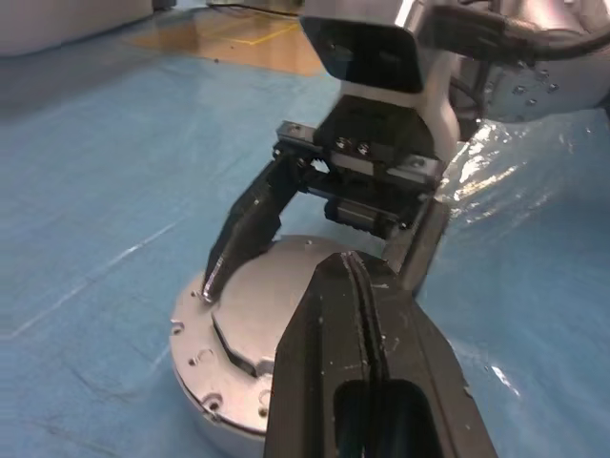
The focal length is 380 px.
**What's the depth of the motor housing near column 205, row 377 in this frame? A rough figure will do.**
approx. 13 centimeters

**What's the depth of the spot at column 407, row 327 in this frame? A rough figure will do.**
approx. 7 centimeters

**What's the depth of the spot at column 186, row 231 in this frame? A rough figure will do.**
approx. 24 centimeters

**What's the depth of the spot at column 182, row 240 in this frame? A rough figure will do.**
approx. 24 centimeters

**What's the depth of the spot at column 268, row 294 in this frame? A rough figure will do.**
approx. 14 centimeters

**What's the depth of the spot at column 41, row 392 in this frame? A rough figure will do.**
approx. 16 centimeters

